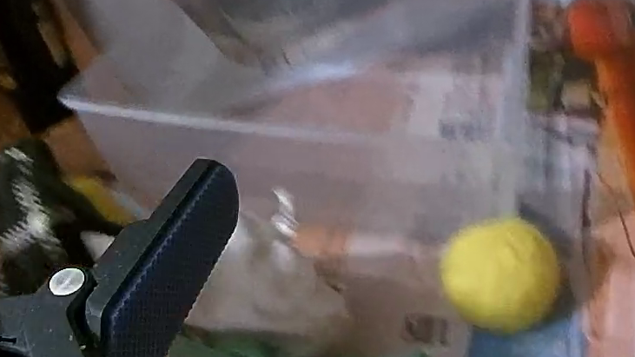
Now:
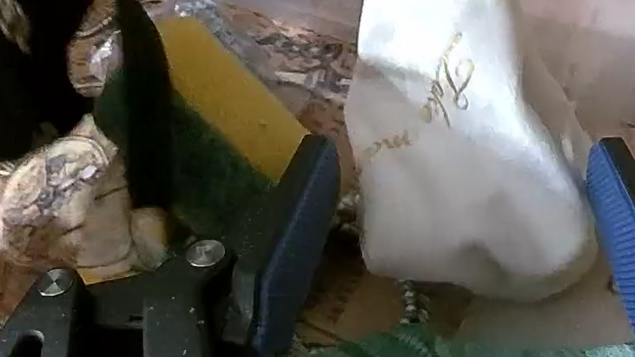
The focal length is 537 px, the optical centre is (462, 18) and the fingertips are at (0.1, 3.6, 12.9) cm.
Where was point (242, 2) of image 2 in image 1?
[145, 187]
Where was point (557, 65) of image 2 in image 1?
[359, 212]
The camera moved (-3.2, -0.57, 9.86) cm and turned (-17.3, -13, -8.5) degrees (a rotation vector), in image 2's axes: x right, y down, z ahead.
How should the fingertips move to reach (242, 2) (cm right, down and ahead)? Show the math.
In image 1: (145, 187)
Lens distortion: too large to triangulate
Estimated depth ≈ 22.5 cm
Right of the camera ≈ -9.8 cm
Down from the camera ≈ -0.7 cm
Offset = (right, down, depth) - fingertips = (-9.8, -0.7, 22.5) - (0.1, 3.6, 12.9) = (-9.9, -4.3, 9.6) cm
Between the fingers? no
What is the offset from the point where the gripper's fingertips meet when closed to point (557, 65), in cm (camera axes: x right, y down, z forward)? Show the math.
In image 1: (359, 212)
Lens distortion: too large to triangulate
Estimated depth ≈ 16.4 cm
Right of the camera = (x - centre x) × depth / focal length = (557 - 462) × 16.4 / 537 = 2.9 cm
Down from the camera = (y - centre y) × depth / focal length = (65 - 18) × 16.4 / 537 = 1.4 cm
Offset = (right, down, depth) - fingertips = (2.9, 1.4, 16.4) - (0.1, 3.6, 12.9) = (2.8, -2.2, 3.5) cm
Between the fingers? no
